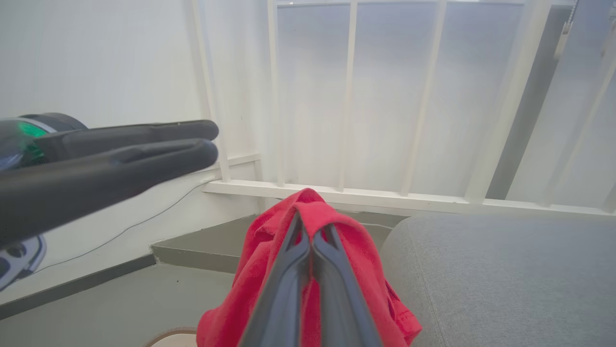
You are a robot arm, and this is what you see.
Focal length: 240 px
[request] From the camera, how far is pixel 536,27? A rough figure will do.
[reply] around 51 cm
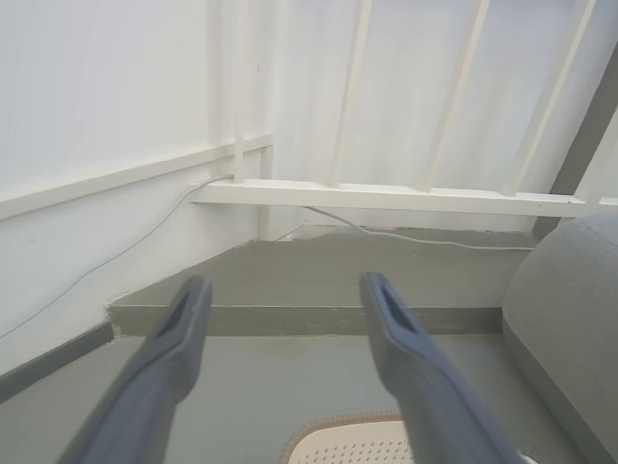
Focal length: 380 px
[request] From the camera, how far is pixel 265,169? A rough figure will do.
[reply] around 86 cm
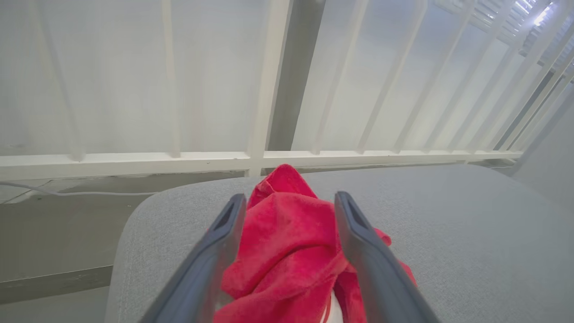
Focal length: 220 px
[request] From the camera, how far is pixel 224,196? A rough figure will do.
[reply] around 31 cm
